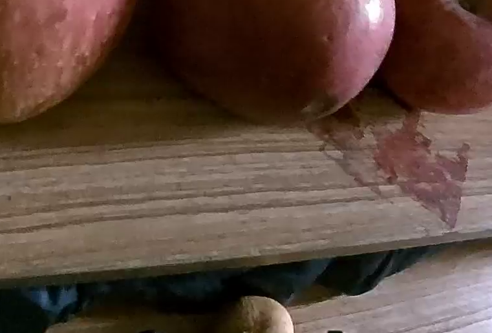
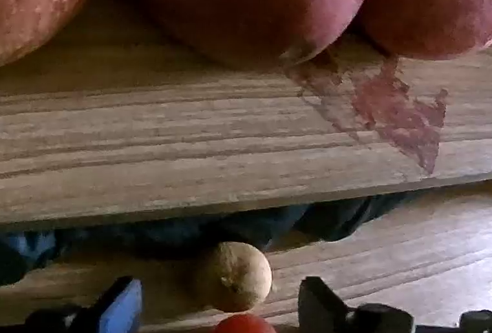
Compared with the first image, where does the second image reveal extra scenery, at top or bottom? Bottom
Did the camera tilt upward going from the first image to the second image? No
